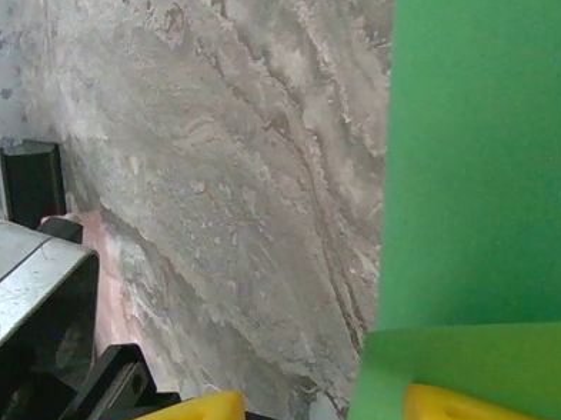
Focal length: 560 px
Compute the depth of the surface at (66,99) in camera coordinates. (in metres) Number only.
0.417
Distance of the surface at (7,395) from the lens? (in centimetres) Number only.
10.3
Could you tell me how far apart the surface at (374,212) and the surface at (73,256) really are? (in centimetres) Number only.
6.8
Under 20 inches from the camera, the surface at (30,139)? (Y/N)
N.
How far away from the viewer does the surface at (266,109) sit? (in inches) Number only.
6.8
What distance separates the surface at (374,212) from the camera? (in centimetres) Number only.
13.5
